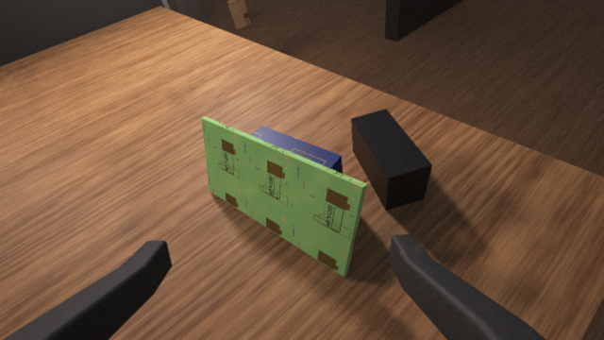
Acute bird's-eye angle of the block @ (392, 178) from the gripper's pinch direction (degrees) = 78
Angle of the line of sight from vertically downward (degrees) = 44
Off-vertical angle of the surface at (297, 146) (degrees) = 90
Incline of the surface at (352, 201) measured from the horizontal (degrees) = 67
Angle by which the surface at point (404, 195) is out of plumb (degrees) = 0
